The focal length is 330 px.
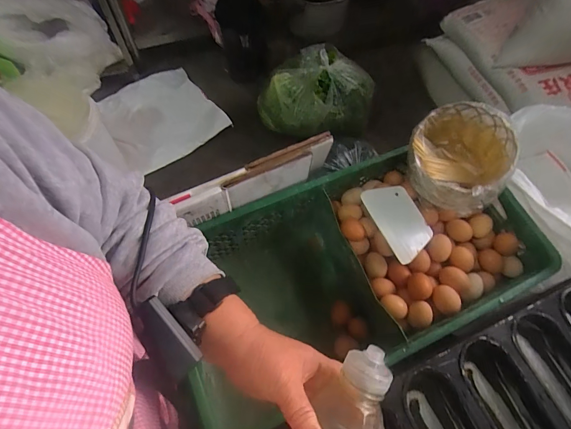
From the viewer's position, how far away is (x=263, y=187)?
57.7 cm

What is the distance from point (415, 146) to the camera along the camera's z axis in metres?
0.584

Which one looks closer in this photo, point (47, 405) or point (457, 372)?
point (47, 405)

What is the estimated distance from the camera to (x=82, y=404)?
0.597ft

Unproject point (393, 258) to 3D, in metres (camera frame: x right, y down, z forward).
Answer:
(0.211, 0.086, 0.644)

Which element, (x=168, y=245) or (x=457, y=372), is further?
(x=457, y=372)

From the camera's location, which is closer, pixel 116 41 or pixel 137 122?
pixel 116 41

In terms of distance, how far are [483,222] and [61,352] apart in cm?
70.3

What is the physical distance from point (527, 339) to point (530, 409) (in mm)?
101

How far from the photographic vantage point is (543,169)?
2.797 feet

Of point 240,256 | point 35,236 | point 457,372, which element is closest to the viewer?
point 35,236

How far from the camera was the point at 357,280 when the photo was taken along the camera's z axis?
681 mm

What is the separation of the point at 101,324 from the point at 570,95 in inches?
66.27

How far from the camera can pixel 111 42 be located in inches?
53.63

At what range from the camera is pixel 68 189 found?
0.753 ft

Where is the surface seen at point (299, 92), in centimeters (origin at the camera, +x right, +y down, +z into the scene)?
(5.8, -49.4, 133.1)

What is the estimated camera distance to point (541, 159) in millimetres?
836

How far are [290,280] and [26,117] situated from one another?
1.903 ft

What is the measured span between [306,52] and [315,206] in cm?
86.7

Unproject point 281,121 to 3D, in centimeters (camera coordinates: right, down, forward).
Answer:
(-1.8, -39.8, 140.6)

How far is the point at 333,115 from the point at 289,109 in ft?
0.614

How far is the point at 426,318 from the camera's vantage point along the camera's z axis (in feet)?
1.900

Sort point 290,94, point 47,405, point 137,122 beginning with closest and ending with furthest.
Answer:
point 47,405 < point 290,94 < point 137,122
